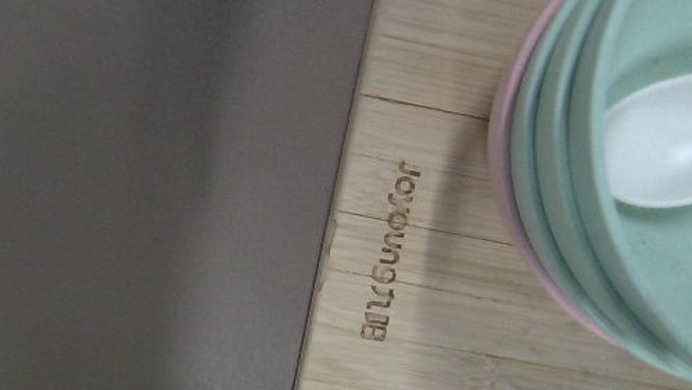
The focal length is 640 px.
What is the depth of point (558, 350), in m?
0.256
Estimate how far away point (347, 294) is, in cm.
24.9
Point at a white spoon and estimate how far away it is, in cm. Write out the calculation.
Location: (664, 128)
Opposite edges: (664, 81), (664, 207)
Apparent span = 207 - 81 = 126 px
Physical span ≈ 3.6 cm
Depth = focal length * physical span / apparent span = 640 * 3.6 / 126 = 18.3 cm
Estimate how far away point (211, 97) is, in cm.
25.5
